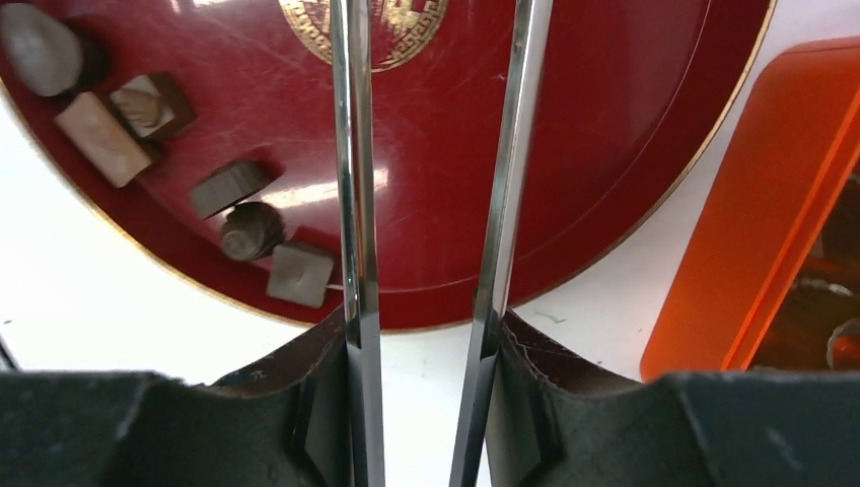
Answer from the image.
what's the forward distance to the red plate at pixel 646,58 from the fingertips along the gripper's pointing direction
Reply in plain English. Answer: 9.5 cm from the fingertips.
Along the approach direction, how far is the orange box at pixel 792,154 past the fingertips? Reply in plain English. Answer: The orange box at pixel 792,154 is 4.8 cm ahead.
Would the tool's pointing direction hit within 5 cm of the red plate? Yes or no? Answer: no
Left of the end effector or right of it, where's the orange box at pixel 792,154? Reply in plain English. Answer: I'd say right.
